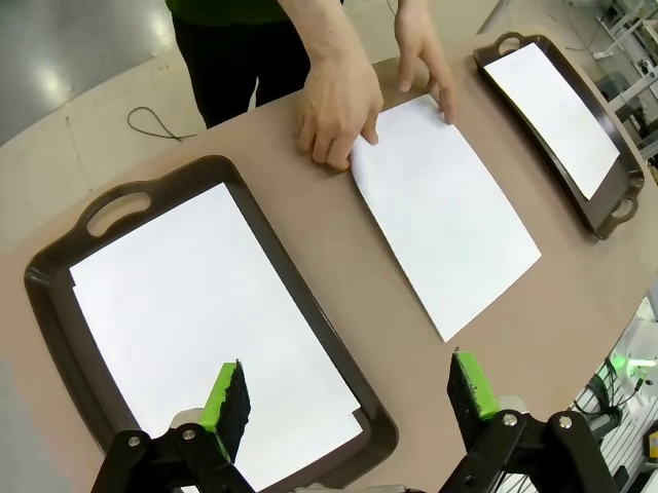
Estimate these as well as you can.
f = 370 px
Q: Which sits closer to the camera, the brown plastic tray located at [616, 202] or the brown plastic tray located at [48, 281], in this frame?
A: The brown plastic tray located at [48, 281]
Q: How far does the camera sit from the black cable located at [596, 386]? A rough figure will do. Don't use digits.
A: Twenty-four inches
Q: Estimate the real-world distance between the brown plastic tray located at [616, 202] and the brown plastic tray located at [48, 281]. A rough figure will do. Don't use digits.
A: Thirty-six inches
